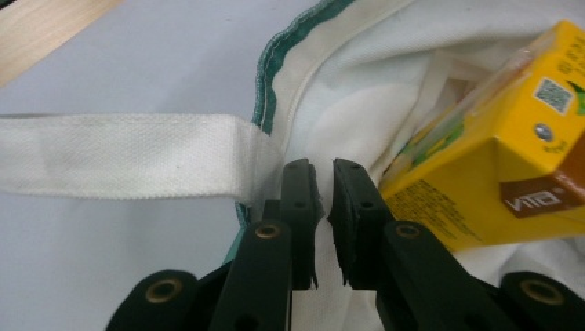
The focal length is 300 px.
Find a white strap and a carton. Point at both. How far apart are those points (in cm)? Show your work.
White strap: pixel (111, 156), depth ≈ 6.6 cm
Carton: pixel (484, 177), depth ≈ 9.4 cm
Offset in the image plane ≈ 10.1 cm
Depth offset = 9.4 - 6.6 = 2.8 cm
Straight-line distance = √(offset in the image plane² + depth offset²) = √(10.1² + 2.8²) = 10.5 cm
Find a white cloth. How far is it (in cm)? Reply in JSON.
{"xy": [346, 116], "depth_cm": 12.1}
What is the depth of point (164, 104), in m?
0.20
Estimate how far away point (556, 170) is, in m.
0.08
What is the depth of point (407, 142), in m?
0.17
